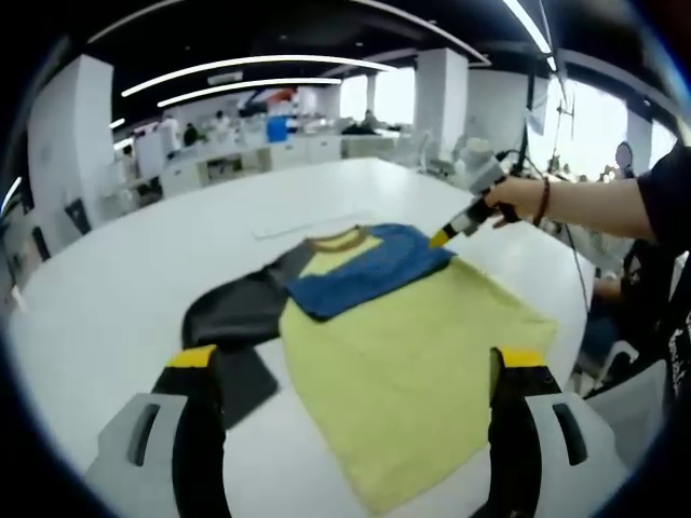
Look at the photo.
1. Any idea how far the surface at (540,249) is from the garment seen at (400,346) (inches)? Digits only.
19.3
2. What's the camera depth reading for the garment seen at (400,346) (inches)? Digits only.
10.2
3. Need depth of the surface at (501,389) from the camera. Give it in inches. Digits only.
2.5
4. How far is the surface at (280,86) from where the picture was taken (inches)? Digits only.
198.2
5. Depth reading at the surface at (293,413) (inches)? Digits only.
7.3
6. Do you think the surface at (270,338) or the surface at (295,108) is closer to the camera?
surface at (270,338)
7. Give the depth of the surface at (445,175) relative to the camera. Give it in inches. Digits only.
131.2
8. What's the distance to the surface at (540,249) from the camera position (inches)? Digits only.
17.9
